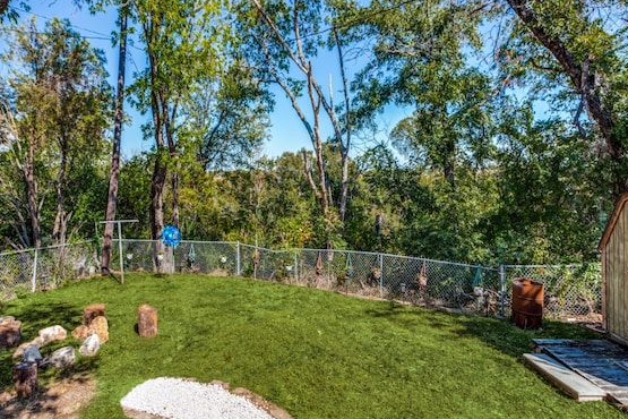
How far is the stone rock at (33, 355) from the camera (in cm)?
499.2
